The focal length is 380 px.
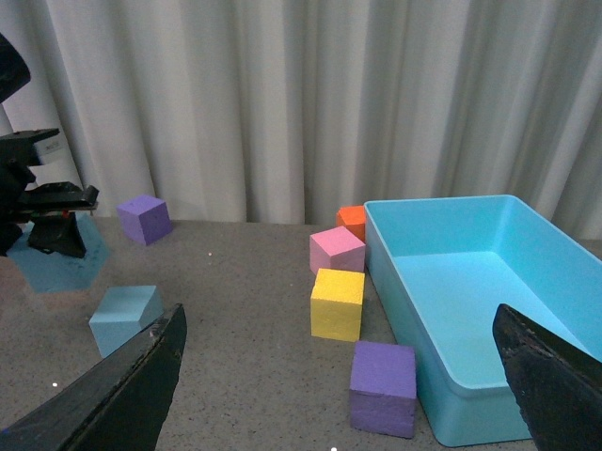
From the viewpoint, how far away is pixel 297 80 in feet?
1.915

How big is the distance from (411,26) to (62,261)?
0.574 metres

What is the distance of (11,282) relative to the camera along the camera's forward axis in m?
0.555

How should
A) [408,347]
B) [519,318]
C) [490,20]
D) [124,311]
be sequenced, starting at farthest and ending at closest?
[490,20]
[124,311]
[408,347]
[519,318]

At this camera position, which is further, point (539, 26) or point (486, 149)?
point (486, 149)

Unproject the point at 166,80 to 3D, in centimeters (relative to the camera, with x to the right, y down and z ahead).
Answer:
(-21.6, -24.1, 59.8)

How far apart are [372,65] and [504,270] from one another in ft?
1.227

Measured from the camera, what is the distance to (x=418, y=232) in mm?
584

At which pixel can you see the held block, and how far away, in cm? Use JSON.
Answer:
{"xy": [58, 263], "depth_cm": 36.3}

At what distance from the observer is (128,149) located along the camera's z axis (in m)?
0.641

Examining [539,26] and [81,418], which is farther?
[539,26]

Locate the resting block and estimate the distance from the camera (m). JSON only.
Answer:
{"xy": [126, 318], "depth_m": 0.404}

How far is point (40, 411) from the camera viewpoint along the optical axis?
63 mm

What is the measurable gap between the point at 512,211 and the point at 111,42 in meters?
0.655

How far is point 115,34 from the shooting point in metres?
0.556

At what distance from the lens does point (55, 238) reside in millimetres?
323

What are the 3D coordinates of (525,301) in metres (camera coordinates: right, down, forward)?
(0.303, 0.096, 0.503)

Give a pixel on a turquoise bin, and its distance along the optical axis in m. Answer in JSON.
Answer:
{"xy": [470, 301], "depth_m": 0.507}

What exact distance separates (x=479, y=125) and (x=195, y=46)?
48.3 cm

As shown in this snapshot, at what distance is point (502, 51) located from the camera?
1.892ft
